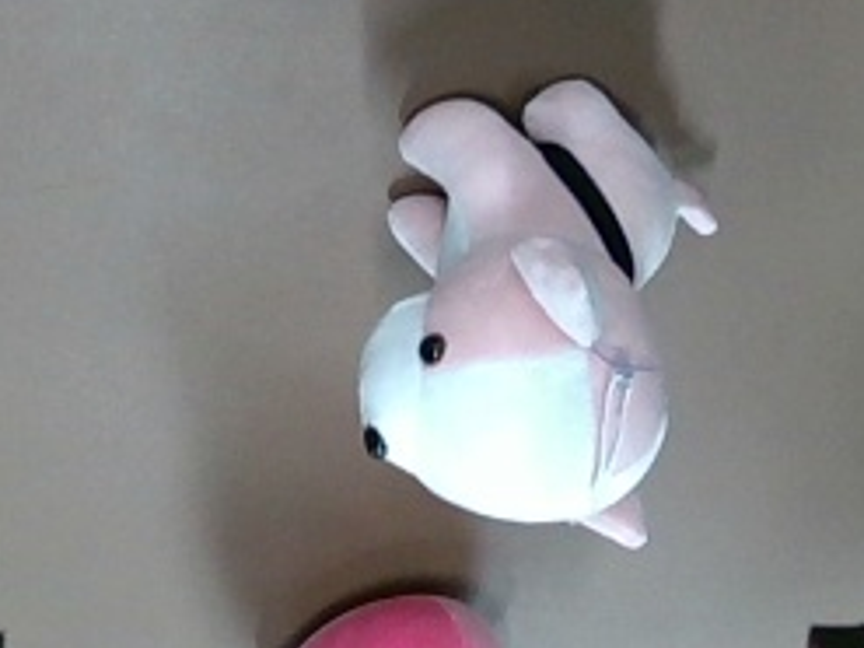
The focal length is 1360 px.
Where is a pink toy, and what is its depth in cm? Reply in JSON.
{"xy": [508, 387], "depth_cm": 47.7}
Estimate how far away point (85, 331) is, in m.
0.628
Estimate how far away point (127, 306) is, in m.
0.622
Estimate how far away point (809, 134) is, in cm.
62.3
